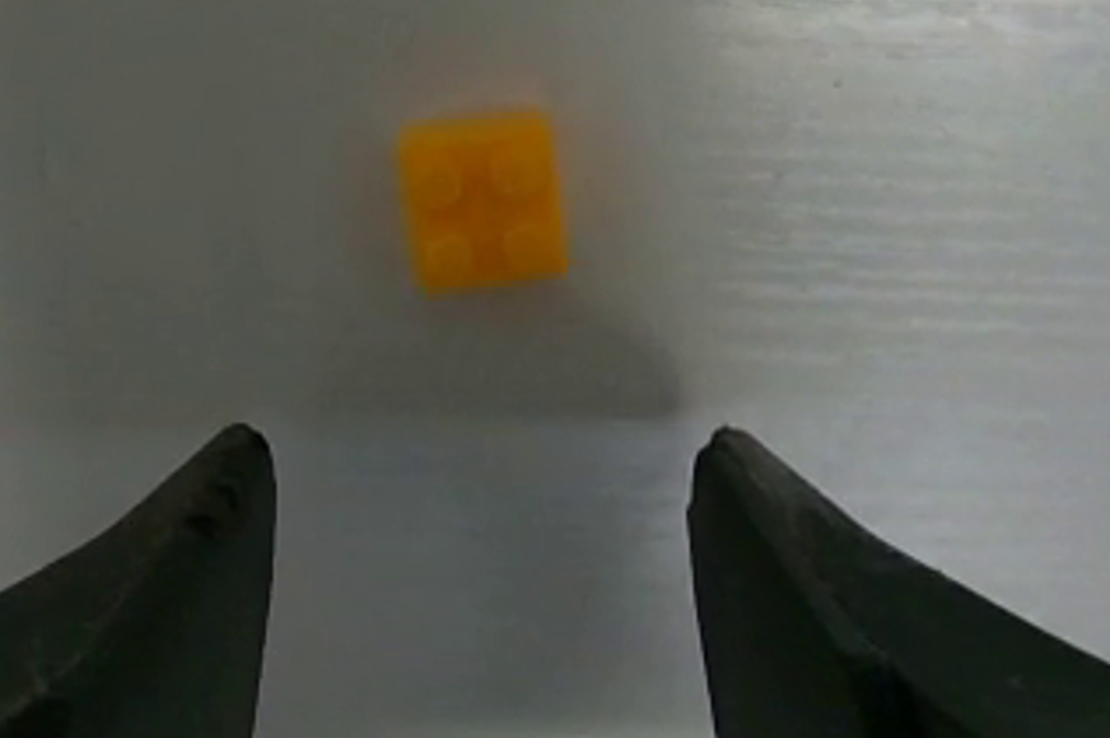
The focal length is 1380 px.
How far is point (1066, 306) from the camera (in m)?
0.16
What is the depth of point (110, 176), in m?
0.15
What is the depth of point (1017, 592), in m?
0.17
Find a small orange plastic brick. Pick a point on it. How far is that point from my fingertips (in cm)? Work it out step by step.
Where the fingertips would meet: at (481, 456), depth ≈ 14.9 cm
Small orange plastic brick: at (477, 180), depth ≈ 14.2 cm
Forward = object depth - fingertip depth = 14.2 - 14.9 = -0.7 cm
Right of the fingertips ≈ 0.0 cm
Down from the fingertips ≈ -2.9 cm
Distance = √(forward² + right² + down²) = √((-0.7)² + 0.0² + (-2.9)²) = 3.0 cm
